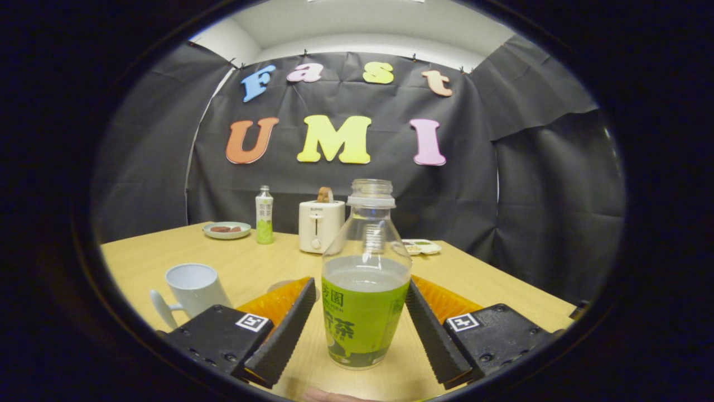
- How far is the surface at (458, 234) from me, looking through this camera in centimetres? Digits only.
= 81.5
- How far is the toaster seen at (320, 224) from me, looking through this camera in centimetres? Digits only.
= 49.4
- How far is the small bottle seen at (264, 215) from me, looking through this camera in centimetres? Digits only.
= 54.4
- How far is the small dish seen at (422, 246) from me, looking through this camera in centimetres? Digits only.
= 57.4
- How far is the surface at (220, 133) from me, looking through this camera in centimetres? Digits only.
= 77.7
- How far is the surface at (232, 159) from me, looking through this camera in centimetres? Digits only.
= 78.9
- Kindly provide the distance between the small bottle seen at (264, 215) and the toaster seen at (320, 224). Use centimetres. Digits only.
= 22.1
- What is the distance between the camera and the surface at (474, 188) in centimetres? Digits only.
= 80.0
